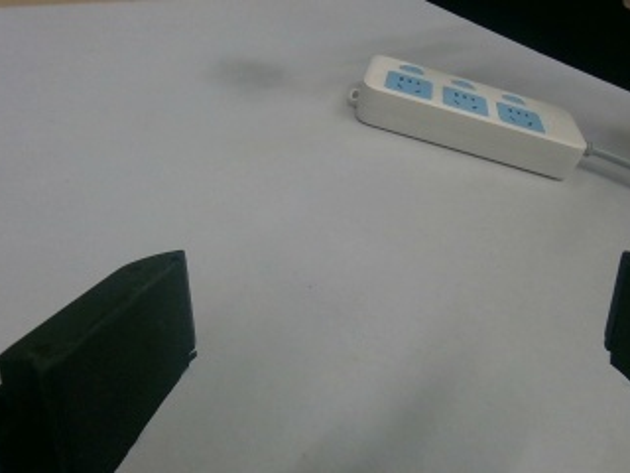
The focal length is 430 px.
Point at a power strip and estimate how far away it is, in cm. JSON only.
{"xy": [414, 101], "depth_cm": 29.3}
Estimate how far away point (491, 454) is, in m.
0.157
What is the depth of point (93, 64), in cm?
29.1
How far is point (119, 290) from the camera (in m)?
0.070
